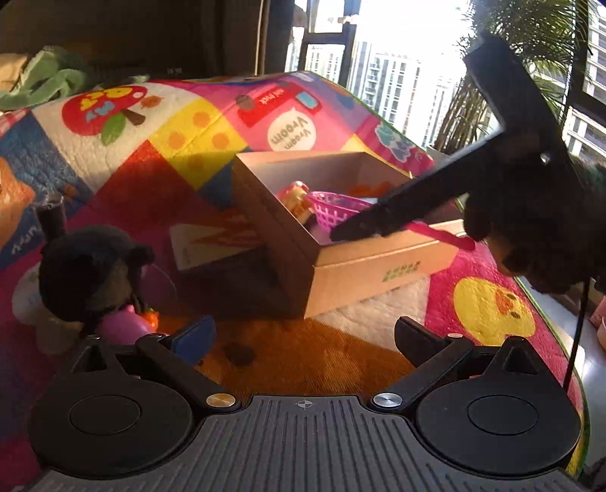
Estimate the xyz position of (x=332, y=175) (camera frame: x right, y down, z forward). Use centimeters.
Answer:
(4.1, -10.5, 38.9)

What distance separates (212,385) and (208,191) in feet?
1.043

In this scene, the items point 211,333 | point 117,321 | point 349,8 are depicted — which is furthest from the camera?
point 349,8

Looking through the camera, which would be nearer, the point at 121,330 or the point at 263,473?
the point at 263,473

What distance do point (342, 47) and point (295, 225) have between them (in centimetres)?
285.1

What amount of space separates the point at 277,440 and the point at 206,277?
0.680ft

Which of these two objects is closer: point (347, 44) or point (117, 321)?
point (117, 321)

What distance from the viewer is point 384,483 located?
0.036 meters

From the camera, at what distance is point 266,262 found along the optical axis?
0.265 m

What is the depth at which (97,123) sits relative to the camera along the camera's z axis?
27.0 centimetres

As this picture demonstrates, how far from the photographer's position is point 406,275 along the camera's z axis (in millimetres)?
259

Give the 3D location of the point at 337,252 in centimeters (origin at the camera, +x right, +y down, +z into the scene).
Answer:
(2.3, 0.2, 19.1)

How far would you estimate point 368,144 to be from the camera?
0.504 meters

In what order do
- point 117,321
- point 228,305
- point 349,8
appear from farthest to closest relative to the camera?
point 349,8 → point 228,305 → point 117,321

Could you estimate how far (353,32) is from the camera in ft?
6.796

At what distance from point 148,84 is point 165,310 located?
358 millimetres

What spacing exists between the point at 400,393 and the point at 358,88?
2.899 meters

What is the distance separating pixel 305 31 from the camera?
8.175ft

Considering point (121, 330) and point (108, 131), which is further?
point (108, 131)

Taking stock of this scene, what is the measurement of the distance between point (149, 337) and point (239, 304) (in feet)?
0.434

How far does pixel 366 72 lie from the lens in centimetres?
229.6

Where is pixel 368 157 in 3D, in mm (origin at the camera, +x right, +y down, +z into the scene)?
(94, -134, 392)

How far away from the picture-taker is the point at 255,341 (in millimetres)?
195
